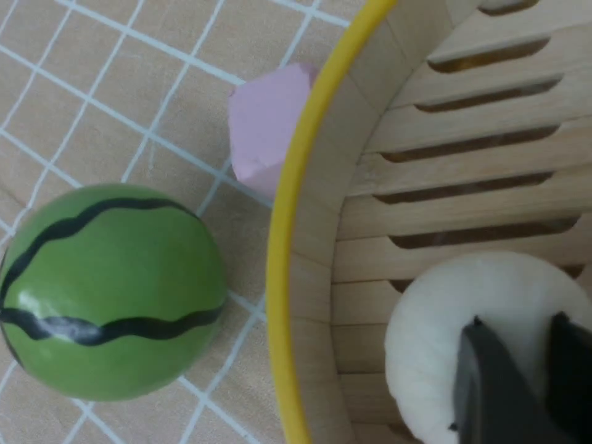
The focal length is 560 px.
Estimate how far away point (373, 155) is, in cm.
19.2
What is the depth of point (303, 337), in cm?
15.2
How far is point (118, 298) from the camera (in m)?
0.180
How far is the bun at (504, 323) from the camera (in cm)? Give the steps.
Physical span: about 4.7 cm
Edges: (387, 385), (579, 284)
Apparent span = sqrt((579 - 387)^2 + (385 - 284)^2) = 217 px
Depth = focal length * physical span / apparent span = 560 * 4.7 / 217 = 12.1 cm
